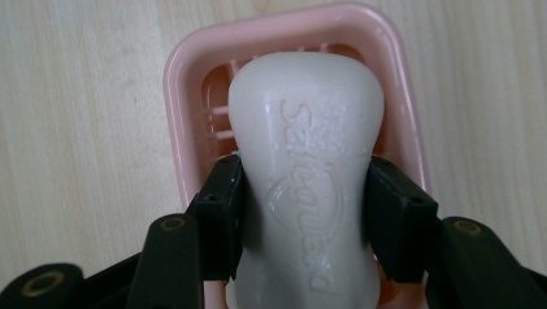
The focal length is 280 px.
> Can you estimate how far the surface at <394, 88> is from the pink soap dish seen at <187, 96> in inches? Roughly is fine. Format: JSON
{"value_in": 3}
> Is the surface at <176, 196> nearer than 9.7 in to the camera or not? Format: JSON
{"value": true}
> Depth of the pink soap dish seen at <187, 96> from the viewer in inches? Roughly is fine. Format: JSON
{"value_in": 4}
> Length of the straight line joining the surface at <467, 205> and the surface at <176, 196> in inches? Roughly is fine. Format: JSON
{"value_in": 5}
